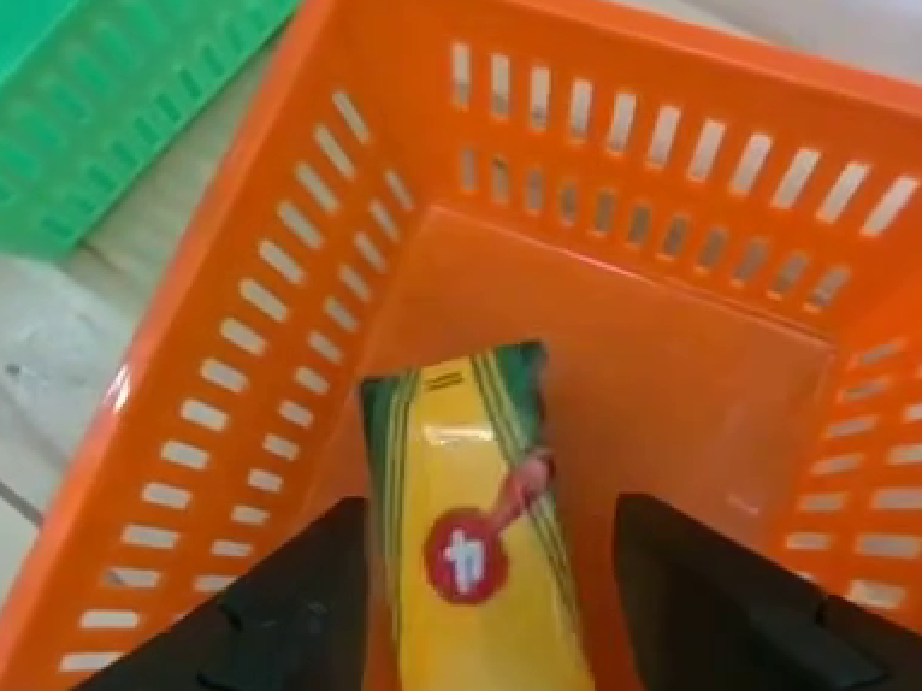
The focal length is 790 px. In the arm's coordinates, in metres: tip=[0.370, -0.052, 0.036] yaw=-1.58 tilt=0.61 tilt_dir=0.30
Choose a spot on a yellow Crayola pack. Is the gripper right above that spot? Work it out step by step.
Yellow Crayola pack: pixel (465, 675)
Going straight down, the gripper lands at: (516, 544)
Gap right in the image ≈ -0.007 m
Gap up in the image ≈ -0.018 m
Image right, in the arm's axes = (cos(yaw), sin(yaw)) = (cos(-1.58), sin(-1.58)) = (-0.009, -1.000)
Image up, in the arm's axes = (-sin(yaw), cos(yaw)) = (1.000, -0.009)
Move = gap right × image right + gap up × image up = -0.007 × (-0.009, -1.000) + (-0.018) × (1.000, -0.009) = (-0.018, 0.007) m
Goal = tip + move = (0.370, -0.052) + (-0.018, 0.007) = (0.352, -0.045) m
Length of the move = √((-0.018)² + 0.007²) = 0.019 m
Lined up (within 0.02 m)? 0.019 < 0.02, so yes
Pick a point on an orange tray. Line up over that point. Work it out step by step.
Orange tray: pixel (785, 239)
Going straight down, the gripper lands at: (516, 544)
Gap right in the image ≈ 0.046 m
Gap up in the image ≈ 0.050 m
Image right, in the arm's axes = (cos(yaw), sin(yaw)) = (cos(-1.58), sin(-1.58)) = (-0.009, -1.000)
Image up, in the arm's axes = (-sin(yaw), cos(yaw)) = (1.000, -0.009)
Move = gap right × image right + gap up × image up = 0.046 × (-0.009, -1.000) + 0.050 × (1.000, -0.009) = (0.050, -0.046) m
Goal = tip + move = (0.370, -0.052) + (0.050, -0.046) = (0.420, -0.098) m
Length of the move = √(0.050² + (-0.046)²) = 0.068 m
Lined up already (within 0.02 m)? 0.068 ≥ 0.02, so no
